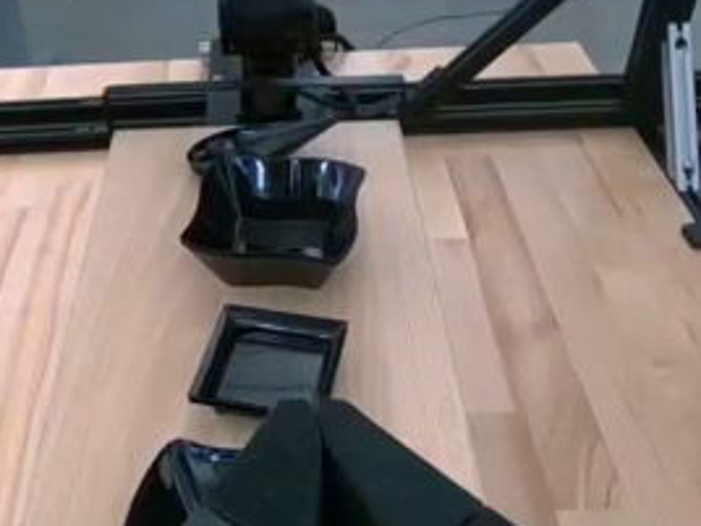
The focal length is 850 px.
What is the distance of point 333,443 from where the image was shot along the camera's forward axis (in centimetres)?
9.1

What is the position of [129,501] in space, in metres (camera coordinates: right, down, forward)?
(-0.094, 0.101, 0.346)

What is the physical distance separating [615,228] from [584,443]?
9.51 inches

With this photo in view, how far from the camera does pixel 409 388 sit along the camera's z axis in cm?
40.3

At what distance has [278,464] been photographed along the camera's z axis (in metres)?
0.083

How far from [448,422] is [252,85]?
485mm

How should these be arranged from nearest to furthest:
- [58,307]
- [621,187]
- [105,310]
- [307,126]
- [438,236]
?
[105,310]
[307,126]
[58,307]
[438,236]
[621,187]

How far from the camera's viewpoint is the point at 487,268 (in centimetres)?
70.6

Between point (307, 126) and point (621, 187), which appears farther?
point (621, 187)

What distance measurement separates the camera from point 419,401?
1.305ft

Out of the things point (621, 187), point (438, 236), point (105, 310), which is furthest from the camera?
point (621, 187)

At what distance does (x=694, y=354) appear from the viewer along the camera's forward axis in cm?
63.7

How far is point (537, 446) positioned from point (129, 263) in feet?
0.953

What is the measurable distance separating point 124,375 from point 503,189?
0.476m

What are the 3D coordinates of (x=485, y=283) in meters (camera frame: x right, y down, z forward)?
(0.104, 0.017, 0.691)

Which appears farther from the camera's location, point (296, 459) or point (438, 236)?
point (438, 236)

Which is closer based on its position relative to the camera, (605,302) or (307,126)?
(307,126)

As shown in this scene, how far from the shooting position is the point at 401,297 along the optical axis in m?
0.452

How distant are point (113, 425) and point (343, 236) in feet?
0.496

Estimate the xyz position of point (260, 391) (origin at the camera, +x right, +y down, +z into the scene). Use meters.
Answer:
(-0.041, 0.057, 0.376)

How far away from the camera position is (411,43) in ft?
9.285

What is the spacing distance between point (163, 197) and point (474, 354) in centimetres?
25.6

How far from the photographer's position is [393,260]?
47.6cm
